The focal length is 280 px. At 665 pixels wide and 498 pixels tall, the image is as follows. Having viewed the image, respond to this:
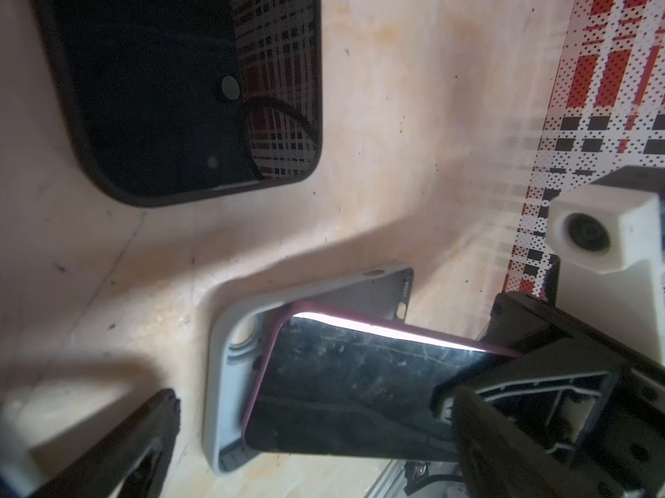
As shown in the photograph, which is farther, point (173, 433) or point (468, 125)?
point (468, 125)

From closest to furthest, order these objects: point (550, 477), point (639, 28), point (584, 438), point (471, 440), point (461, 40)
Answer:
1. point (550, 477)
2. point (471, 440)
3. point (584, 438)
4. point (461, 40)
5. point (639, 28)

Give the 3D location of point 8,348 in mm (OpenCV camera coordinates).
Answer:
(-78, 22, 63)

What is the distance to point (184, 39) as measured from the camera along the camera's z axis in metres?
0.066

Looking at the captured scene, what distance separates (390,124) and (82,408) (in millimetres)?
167

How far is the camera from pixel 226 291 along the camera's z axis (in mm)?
105

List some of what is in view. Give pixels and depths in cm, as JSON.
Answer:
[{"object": "phone", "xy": [363, 388], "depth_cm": 13.2}]

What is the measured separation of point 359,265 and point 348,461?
0.531 ft

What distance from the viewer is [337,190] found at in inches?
5.35

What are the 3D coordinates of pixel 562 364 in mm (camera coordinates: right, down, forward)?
(111, 53, 145)

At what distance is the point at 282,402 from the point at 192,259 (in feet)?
0.230

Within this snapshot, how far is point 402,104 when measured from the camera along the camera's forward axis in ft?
0.517

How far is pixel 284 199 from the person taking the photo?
0.114m

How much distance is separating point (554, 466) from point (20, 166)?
13.4 cm

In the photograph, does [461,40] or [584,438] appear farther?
[461,40]

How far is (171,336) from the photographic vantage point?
93mm

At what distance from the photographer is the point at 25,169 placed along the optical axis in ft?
0.189

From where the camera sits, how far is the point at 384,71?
0.140 m
